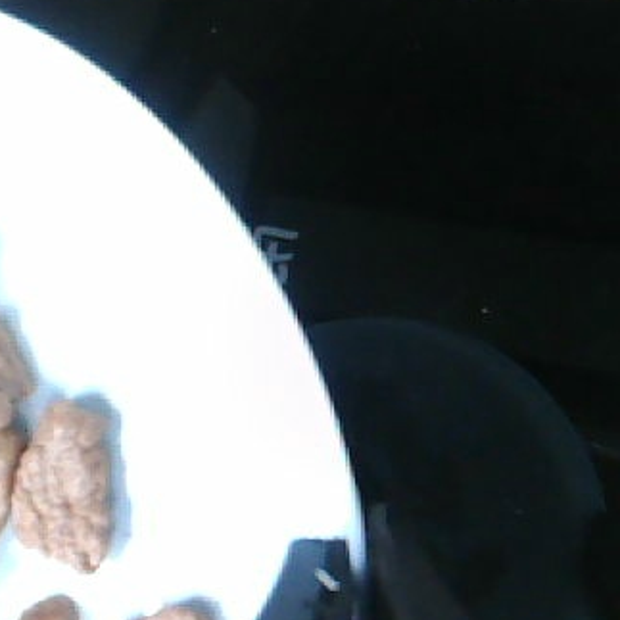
<question>Is the width of the meat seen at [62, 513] greater than 3 cm? (yes/no)</question>
<answer>No</answer>
<question>left or right: which way should the meat move to be centred horizontally in the shot?</question>
<answer>Right</answer>
